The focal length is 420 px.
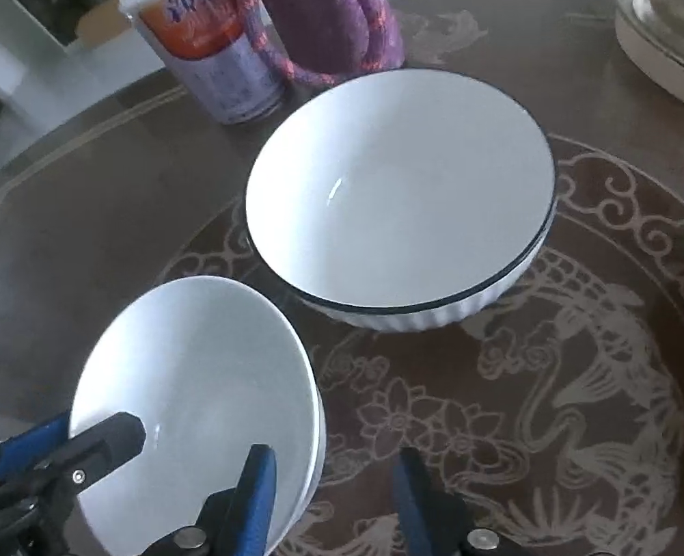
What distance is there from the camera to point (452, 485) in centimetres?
14.6

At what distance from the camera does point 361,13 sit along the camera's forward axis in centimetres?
19.8

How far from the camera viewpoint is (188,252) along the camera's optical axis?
244 millimetres

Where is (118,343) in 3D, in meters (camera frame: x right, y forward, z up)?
(-0.094, 0.158, -0.025)

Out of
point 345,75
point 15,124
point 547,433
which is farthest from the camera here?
point 15,124

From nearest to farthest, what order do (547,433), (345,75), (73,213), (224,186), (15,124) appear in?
1. (547,433)
2. (345,75)
3. (224,186)
4. (73,213)
5. (15,124)

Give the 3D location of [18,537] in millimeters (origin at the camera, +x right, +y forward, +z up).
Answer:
(-87, 70, -64)

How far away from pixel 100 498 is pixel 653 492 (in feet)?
0.74

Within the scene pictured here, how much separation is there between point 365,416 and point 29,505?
133mm

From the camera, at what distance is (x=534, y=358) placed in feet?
0.52

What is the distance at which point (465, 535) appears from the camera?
0.07 m

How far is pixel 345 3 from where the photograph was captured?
19.1cm

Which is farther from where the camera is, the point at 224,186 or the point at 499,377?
the point at 224,186

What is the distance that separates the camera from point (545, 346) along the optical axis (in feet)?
0.52

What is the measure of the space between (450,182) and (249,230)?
8.1cm

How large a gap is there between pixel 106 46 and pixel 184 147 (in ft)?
9.20

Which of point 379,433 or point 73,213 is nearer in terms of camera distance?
point 379,433

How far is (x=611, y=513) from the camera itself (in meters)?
0.12

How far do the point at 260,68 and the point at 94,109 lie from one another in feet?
0.97

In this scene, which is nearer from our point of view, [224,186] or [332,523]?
[332,523]

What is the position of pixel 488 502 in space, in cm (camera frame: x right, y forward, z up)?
(5.8, 13.9, -8.4)

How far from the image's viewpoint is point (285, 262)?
0.488ft

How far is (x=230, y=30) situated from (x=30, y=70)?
406.9 centimetres
